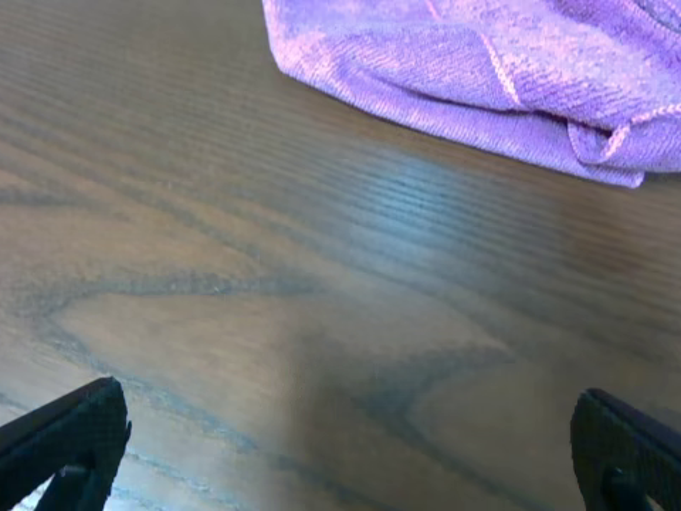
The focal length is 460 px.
* **depth of the point at (607, 432):** 0.082m
* **the point at (654, 29) distance from viewpoint:** 0.225m
* **greater camera distance (the point at (542, 474), the point at (656, 60)):** the point at (656, 60)
